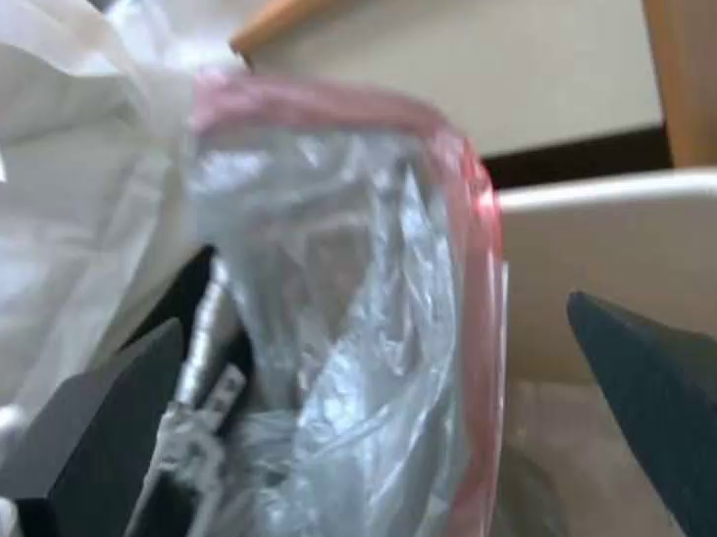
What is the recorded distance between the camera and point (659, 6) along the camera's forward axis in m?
0.301

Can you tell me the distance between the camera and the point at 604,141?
0.373m

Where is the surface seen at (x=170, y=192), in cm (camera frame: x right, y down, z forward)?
(-18.7, -5.7, 47.0)

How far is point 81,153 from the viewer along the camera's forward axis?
1.371ft

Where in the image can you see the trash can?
(652,252)

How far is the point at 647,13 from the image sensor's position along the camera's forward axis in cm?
30.5

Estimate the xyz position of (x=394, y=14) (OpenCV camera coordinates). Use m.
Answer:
(0.030, -0.157, 0.396)

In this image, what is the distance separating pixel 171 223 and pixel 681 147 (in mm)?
442

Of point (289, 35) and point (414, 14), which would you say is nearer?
point (414, 14)

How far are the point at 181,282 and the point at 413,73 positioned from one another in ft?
0.957

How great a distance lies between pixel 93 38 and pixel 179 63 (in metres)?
0.156

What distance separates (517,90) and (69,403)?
0.366m

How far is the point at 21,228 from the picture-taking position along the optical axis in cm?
39.4

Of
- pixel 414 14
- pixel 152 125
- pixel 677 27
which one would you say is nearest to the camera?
pixel 677 27

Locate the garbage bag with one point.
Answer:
(338, 387)

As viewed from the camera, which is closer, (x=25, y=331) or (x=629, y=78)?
(x=629, y=78)

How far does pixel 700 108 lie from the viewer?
353 mm

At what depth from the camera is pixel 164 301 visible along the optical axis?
19.44 inches

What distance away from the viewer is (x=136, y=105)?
1.386 ft
